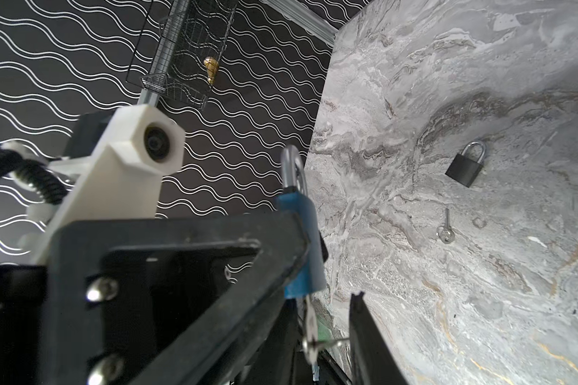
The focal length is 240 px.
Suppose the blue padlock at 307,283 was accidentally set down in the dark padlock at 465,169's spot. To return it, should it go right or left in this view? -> left
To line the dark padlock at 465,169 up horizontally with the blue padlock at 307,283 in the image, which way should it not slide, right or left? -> right
